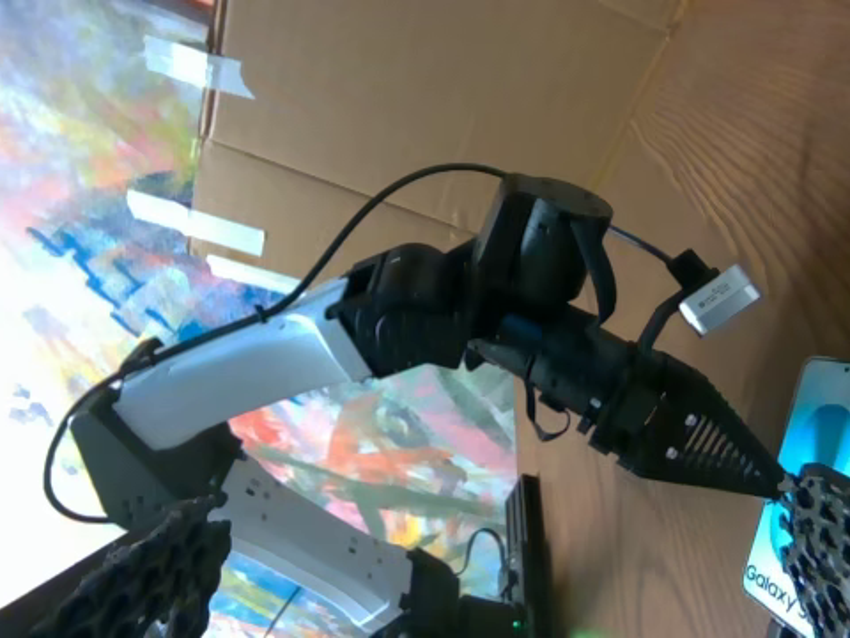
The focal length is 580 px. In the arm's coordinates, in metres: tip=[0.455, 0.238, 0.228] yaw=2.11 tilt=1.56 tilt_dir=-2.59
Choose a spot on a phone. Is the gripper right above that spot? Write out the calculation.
Phone: at (849, 399)
Spot straight below the gripper: right of the picture
Offset right in the picture: about -0.012 m
Offset up in the picture: about 0.189 m
Picture right, in the arm's axes = (cos(yaw), sin(yaw)) = (cos(2.11), sin(2.11)) = (-0.513, 0.858)
Picture up, in the arm's axes = (-sin(yaw), cos(yaw)) = (-0.858, -0.513)
Move = offset right * picture right + offset up * picture up = -0.012 * (-0.513, 0.858) + 0.189 * (-0.858, -0.513) = (-0.156, -0.107) m
New position = tip + move = (0.455, 0.238) + (-0.156, -0.107) = (0.299, 0.131) m
Length of the move = sqrt((-0.156)^2 + (-0.107)^2) = 0.189 m
Lined up (within 0.02 m)? 0.189 >= 0.02, so no
